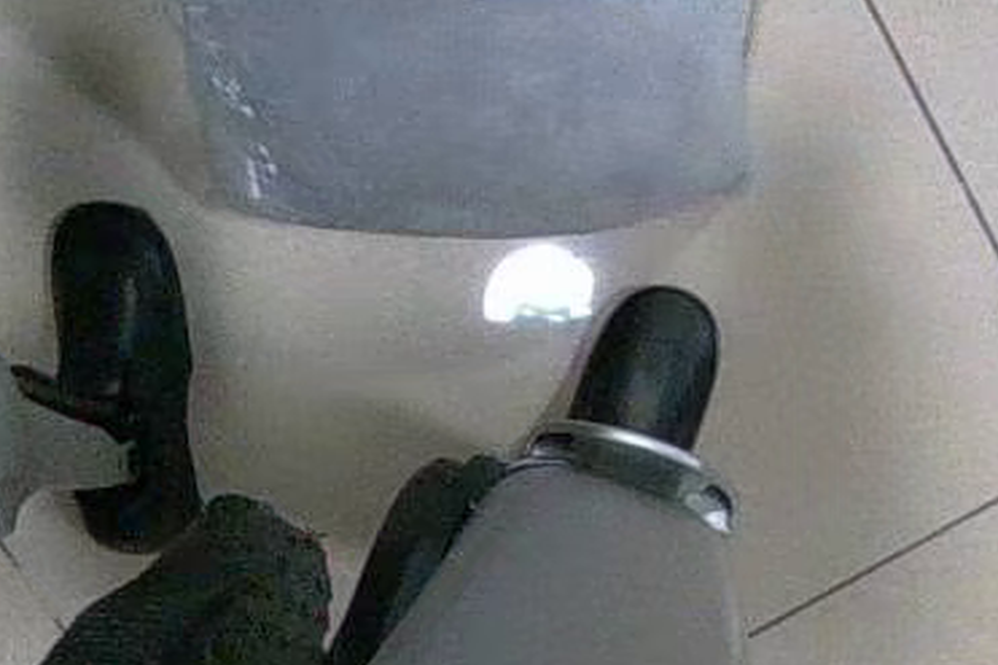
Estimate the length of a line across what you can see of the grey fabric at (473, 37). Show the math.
Actual size ≈ 21.6 cm
Edges: (186, 37), (743, 37)
Size in pixels = 743 - 186 = 557 px
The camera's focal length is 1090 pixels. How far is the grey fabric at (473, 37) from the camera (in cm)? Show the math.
Distance = focal length × actual size / size in pixels = 1090 × 21.6 / 557 = 42.3 cm
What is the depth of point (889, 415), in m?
0.59
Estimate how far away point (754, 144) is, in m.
0.56
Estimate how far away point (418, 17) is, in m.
0.38
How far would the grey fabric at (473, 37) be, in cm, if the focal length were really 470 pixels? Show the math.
Distance = focal length × actual size / size in pixels = 470 × 21.6 / 557 = 18.2 cm
